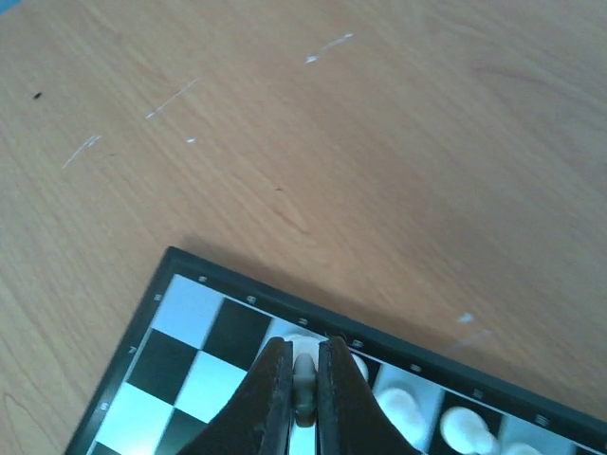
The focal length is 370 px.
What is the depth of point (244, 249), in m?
0.236
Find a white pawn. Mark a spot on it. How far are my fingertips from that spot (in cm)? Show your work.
Where the fingertips would meet: pixel (308, 358), depth ≈ 9.5 cm
White pawn: pixel (399, 407), depth ≈ 17.9 cm
Ahead = object depth - fingertip depth = 17.9 - 9.5 = 8.4 cm
Right of the fingertips ≈ 4.5 cm
Down from the fingertips ≈ 5.3 cm
Total distance = √(ahead² + right² + down²) = √(8.4² + 4.5² + 5.3²) = 10.9 cm
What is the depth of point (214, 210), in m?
0.245
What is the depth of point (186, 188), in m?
0.252
